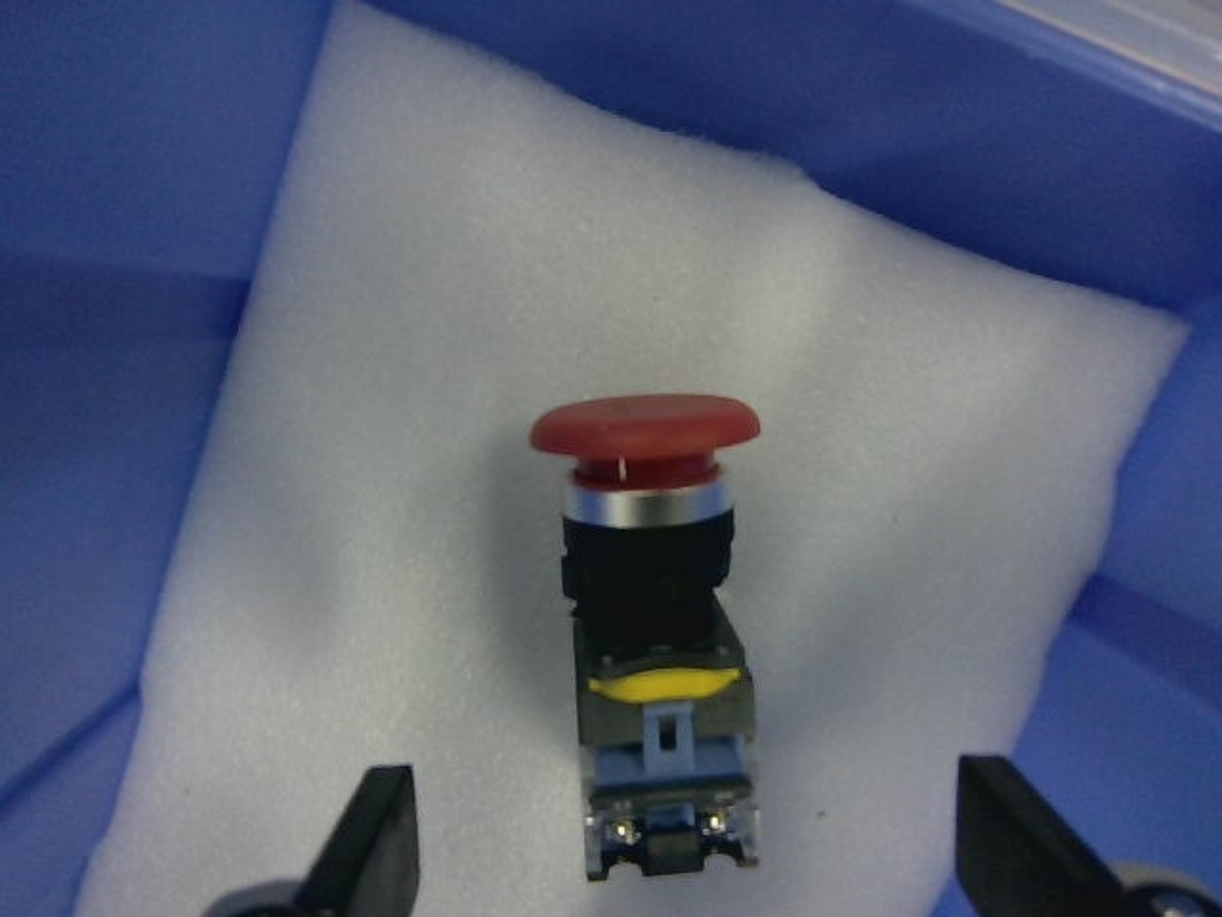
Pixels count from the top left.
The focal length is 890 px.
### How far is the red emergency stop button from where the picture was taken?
0.143 m.

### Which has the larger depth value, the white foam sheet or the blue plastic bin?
The white foam sheet.

